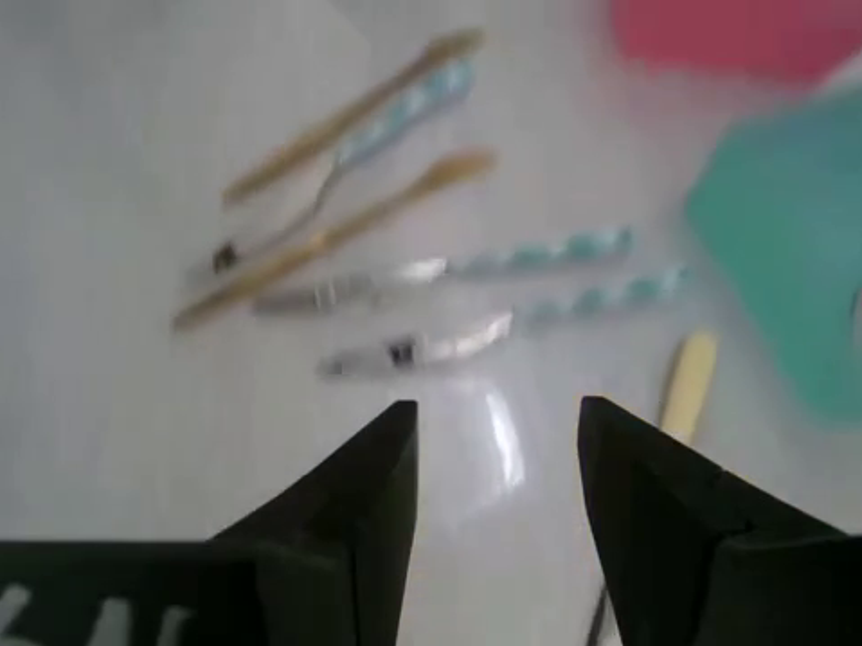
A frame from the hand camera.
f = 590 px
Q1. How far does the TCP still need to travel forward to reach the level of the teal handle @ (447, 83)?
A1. 33.6 centimeters.

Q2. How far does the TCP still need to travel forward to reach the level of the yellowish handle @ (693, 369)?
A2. 22.5 centimeters.

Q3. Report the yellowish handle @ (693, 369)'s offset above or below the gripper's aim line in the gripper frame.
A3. Down 9.2 centimeters.

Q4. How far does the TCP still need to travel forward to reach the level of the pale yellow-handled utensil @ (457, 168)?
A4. 29.6 centimeters.

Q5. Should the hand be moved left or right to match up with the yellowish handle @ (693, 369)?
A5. Right.

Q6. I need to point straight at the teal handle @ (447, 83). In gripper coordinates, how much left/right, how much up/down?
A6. Left 0.3 centimeters, up 7.1 centimeters.

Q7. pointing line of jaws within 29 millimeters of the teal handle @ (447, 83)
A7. No.

